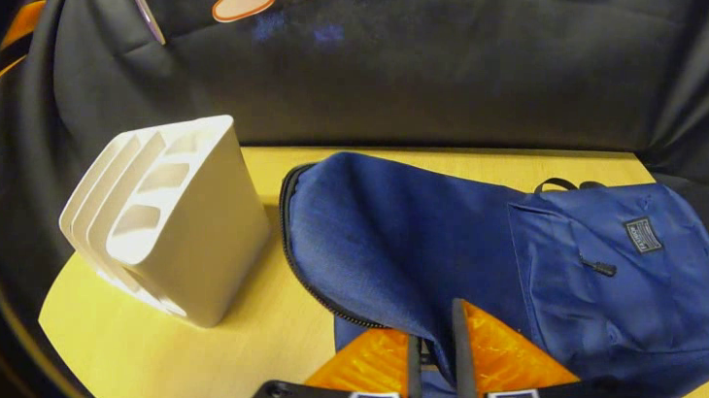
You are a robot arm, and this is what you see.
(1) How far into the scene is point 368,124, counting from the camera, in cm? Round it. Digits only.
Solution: 51
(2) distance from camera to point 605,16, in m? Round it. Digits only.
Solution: 0.23
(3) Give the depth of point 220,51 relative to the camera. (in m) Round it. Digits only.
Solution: 0.47
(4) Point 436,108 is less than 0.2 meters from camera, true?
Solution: No
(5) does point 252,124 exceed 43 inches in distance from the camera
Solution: No
